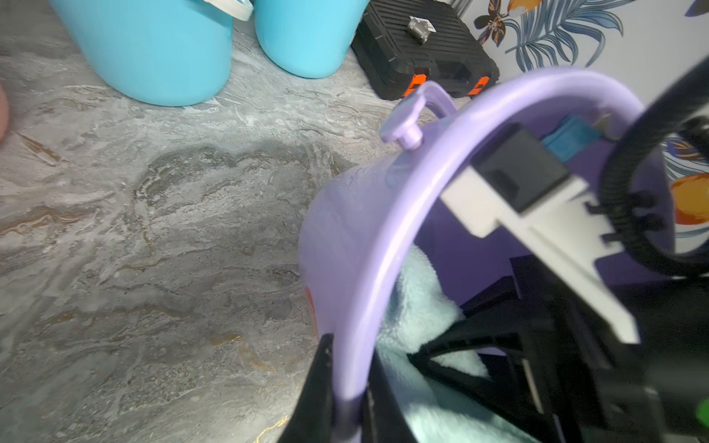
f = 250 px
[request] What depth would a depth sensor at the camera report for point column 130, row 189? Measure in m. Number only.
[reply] 0.266
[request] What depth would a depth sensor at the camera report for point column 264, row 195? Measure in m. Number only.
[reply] 0.318
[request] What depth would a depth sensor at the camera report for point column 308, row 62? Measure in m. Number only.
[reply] 0.402
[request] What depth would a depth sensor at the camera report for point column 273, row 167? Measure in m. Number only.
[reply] 0.339
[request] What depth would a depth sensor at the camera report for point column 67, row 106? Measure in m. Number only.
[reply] 0.274
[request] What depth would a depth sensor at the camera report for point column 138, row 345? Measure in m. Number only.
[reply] 0.224
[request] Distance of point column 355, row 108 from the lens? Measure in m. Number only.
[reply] 0.450
